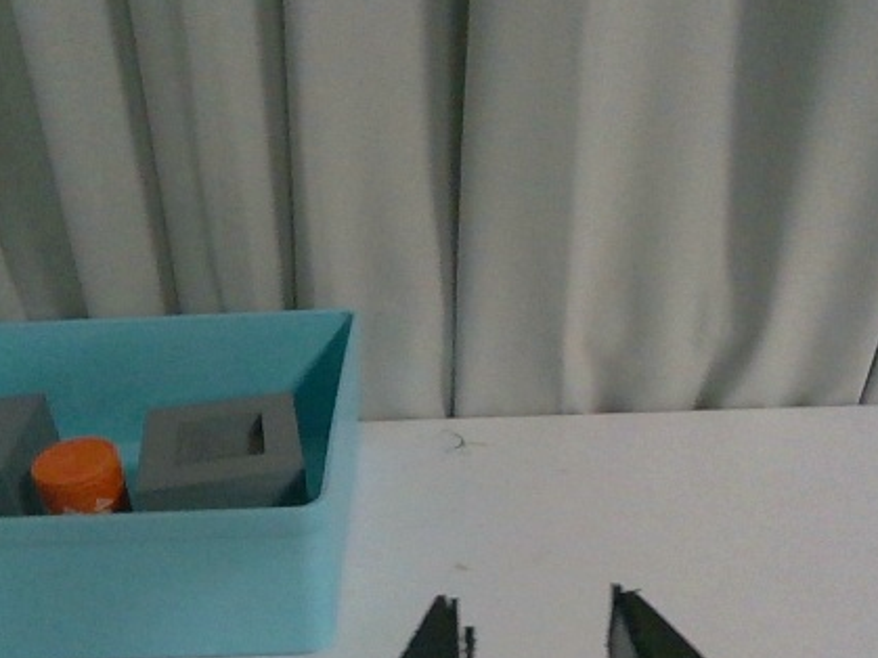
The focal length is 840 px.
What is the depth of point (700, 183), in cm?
55.9
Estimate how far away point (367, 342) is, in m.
0.62
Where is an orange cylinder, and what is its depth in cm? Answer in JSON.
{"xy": [80, 476], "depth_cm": 45.9}
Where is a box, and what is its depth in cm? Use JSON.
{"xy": [202, 581], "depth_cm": 41.3}
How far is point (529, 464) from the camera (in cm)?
60.4
